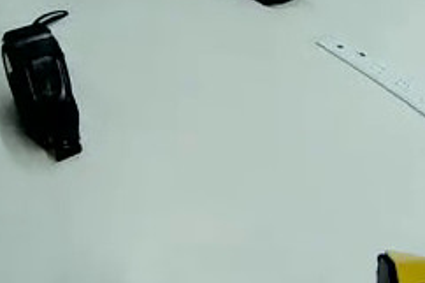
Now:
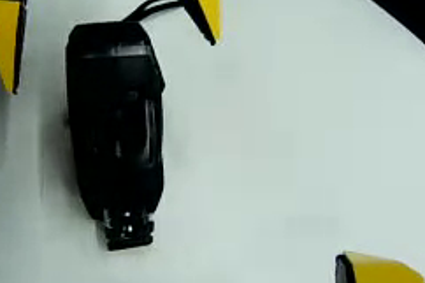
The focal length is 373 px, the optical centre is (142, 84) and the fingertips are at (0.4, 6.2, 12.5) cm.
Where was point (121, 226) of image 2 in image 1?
[61, 141]
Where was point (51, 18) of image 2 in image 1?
out of view
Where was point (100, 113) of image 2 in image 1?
[34, 74]
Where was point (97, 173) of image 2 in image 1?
[38, 115]
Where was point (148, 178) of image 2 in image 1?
[69, 108]
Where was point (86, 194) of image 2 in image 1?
[33, 132]
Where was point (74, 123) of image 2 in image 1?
[15, 91]
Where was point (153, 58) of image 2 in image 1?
[55, 40]
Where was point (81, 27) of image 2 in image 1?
[9, 32]
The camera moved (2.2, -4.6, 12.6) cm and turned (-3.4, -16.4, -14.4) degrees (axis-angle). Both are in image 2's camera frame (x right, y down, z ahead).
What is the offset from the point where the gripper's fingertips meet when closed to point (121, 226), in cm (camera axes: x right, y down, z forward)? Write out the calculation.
In image 1: (61, 141)
Lens distortion: small
With the camera's turn undone = (61, 141) rotated by (3.4, 16.4, 14.4) degrees = (160, 109)
Shift in y = 109 - 226 = -117 px
Pixels from centre = 109 - 84 = 25 px
Depth = (focal length * move down - pixels from centre * move ahead) / shift = (373 * (-4.6) - 25 * 12.6) / (-117) = (-1715.8 - 315) / (-117) = -2030.8 / (-117) = 17.4 cm
Right of the camera ≈ -1.0 cm
Down from the camera ≈ 7.0 cm
Offset = (right, down, depth) - fingertips = (-1.0, 7.0, 17.4) - (0.4, 6.2, 12.5) = (-1.4, 0.8, 4.9) cm
Would closing now pinch that exact spot? no
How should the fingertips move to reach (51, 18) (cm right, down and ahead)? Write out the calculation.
In image 1: out of view, so can't triangulate
Estimated depth ≈ 34.5 cm
Right of the camera ≈ -8.7 cm
Down from the camera ≈ -6.3 cm
Offset = (right, down, depth) - fingertips = (-8.7, -6.3, 34.5) - (0.4, 6.2, 12.5) = (-9.1, -12.5, 22.0) cm
Would closing now pinch that exact spot? no
